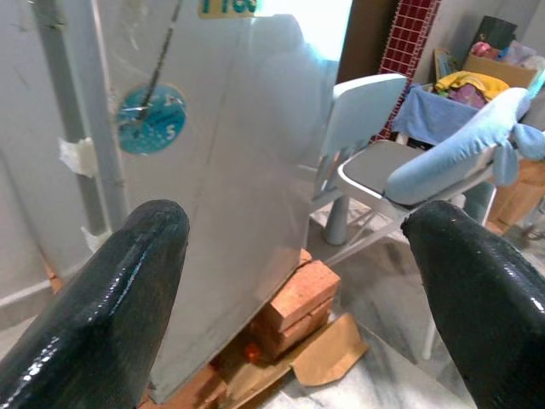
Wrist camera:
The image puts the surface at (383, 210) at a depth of 0.863 metres.
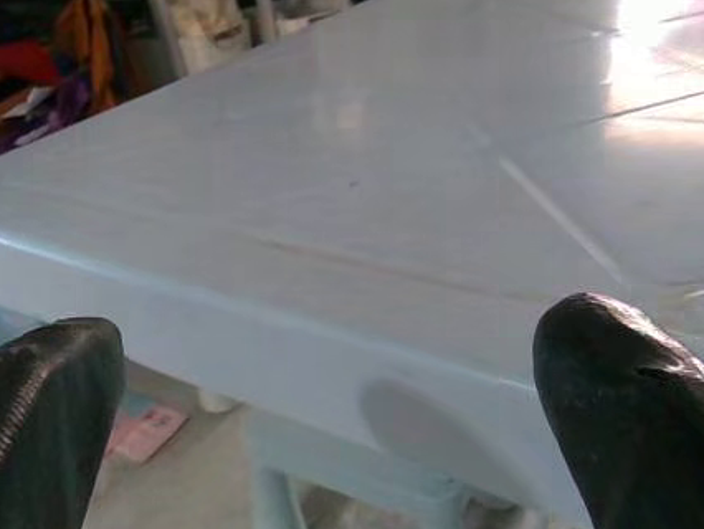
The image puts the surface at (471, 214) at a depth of 0.236 metres.
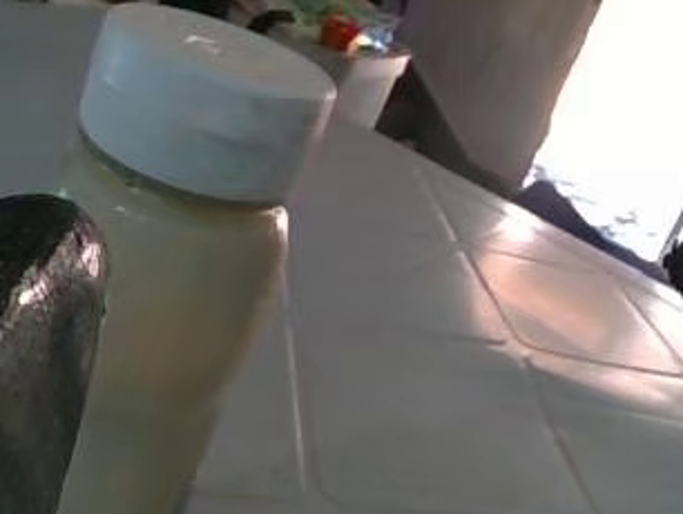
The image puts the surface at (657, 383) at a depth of 0.469 metres.
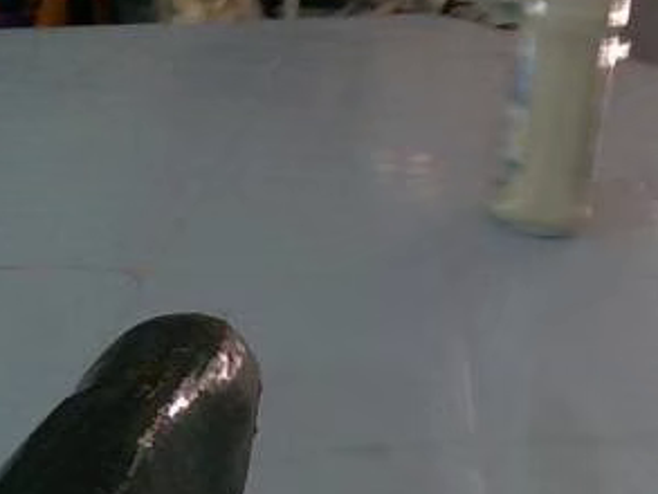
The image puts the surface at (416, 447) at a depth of 0.235 metres.
